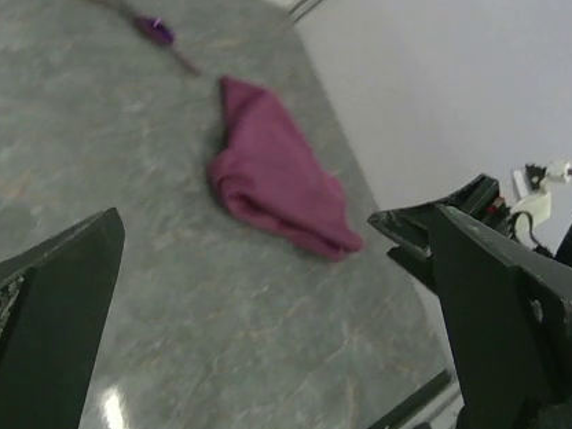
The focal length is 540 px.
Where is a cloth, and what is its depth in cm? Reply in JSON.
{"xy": [267, 179], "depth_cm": 63.4}
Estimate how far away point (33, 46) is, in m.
0.52
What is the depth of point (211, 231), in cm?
57.3
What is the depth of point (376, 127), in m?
0.97
